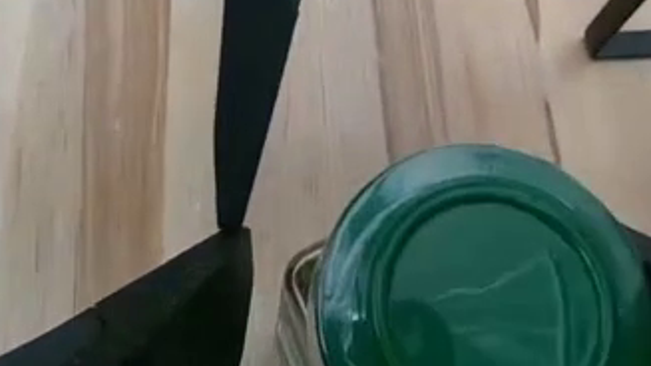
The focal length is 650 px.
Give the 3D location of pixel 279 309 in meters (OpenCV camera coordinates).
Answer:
(-0.013, 0.036, 0.188)

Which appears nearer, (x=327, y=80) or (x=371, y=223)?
(x=371, y=223)

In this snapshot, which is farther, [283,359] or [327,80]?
[327,80]

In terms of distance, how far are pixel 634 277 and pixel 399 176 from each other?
0.03 metres

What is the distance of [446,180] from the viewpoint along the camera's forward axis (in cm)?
8.5

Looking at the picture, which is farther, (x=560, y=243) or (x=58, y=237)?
(x=58, y=237)

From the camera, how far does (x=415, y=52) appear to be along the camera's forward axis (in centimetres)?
22.2

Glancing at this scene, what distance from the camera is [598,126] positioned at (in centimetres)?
21.7

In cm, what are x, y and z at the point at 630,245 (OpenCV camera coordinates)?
(4.0, 0.8, 8.4)

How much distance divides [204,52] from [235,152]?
0.404 feet

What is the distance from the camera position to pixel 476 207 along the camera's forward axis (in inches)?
3.31

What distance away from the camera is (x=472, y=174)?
85 millimetres

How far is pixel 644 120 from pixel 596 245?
160 mm

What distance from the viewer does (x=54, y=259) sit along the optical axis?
188mm

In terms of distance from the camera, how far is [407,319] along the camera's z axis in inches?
3.18

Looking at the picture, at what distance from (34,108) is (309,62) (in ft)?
0.28

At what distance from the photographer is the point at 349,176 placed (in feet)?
0.67

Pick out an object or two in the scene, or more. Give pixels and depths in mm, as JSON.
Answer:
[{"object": "tabletop", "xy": [110, 20], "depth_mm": 216}, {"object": "green-lidded jar", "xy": [478, 305], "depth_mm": 81}]
